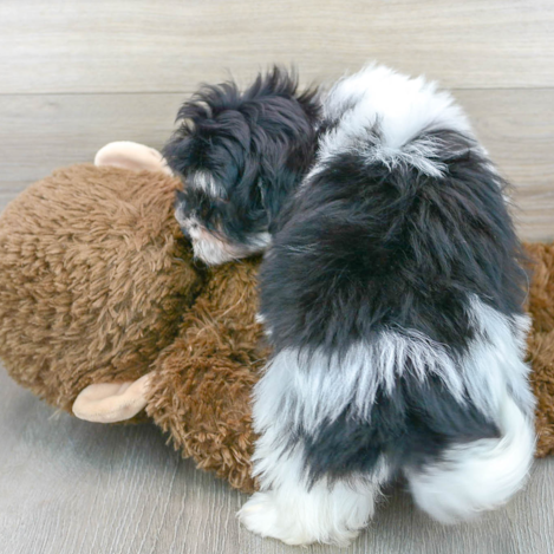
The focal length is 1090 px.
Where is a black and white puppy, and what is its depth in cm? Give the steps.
Pixel: (391, 321)
Edge pixels: (349, 541), (409, 80)
Apparent size = √((409 - 349)² + (541 - 80)²) = 465 px
Physical size ≈ 25.8 cm
Depth = focal length × physical size / apparent size = 1090 × 25.8 / 465 = 60.5 cm
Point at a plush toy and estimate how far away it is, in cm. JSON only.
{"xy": [204, 332], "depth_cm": 68.8}
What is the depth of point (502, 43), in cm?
79.9
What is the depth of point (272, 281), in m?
0.615
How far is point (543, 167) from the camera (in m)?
0.836
